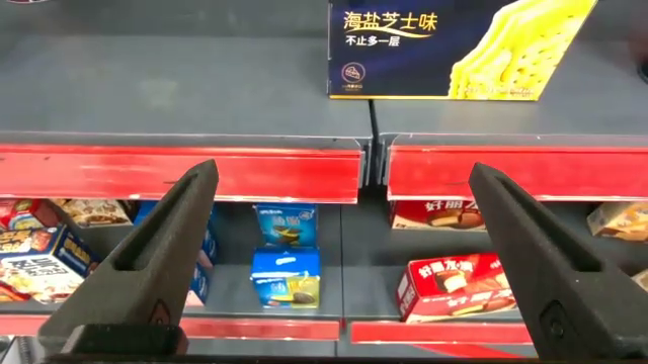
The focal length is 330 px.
From where the picture was taken, the spot at pixel x=125, y=110 is about 25 centimeters away.
The actual distance between the spot at pixel x=352, y=114 and the spot at pixel x=222, y=47 is close to 16 centimeters.
Measured point to point, the spot at pixel x=363, y=277 and the spot at pixel x=112, y=117 are 48 centimeters apart.
For the spot at pixel x=222, y=47 versus the spot at pixel x=352, y=114, closer to the camera is the spot at pixel x=352, y=114.
Seen from the camera, the spot at pixel x=414, y=313 lies at a depth of 51 centimeters.
The depth at the spot at pixel x=356, y=285 is 59 centimeters.
Along the camera's viewing axis, the spot at pixel x=112, y=117 is 24 centimeters out.
The spot at pixel x=363, y=277 has a depth from the camera of 60 centimeters.
